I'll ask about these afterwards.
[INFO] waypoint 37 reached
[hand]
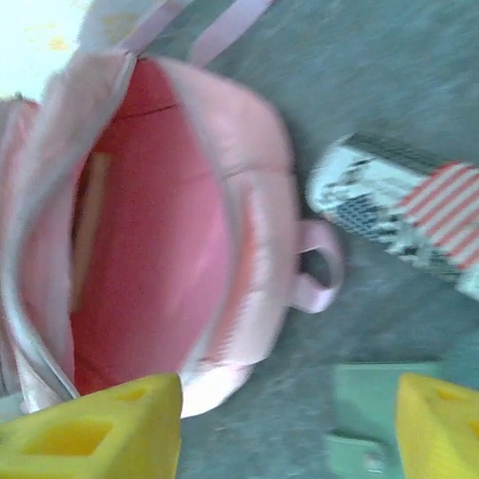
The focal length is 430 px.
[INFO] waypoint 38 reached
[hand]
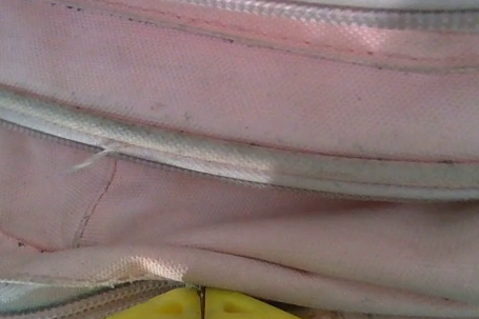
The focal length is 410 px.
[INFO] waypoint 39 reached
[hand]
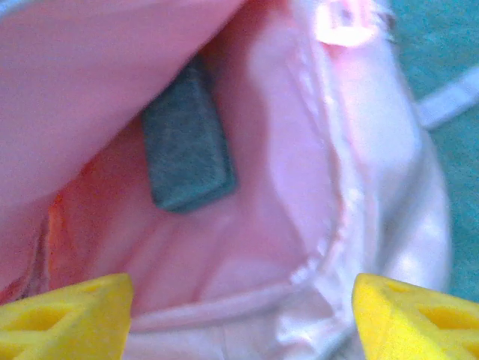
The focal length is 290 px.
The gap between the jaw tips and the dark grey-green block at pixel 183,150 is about 17 centimetres.
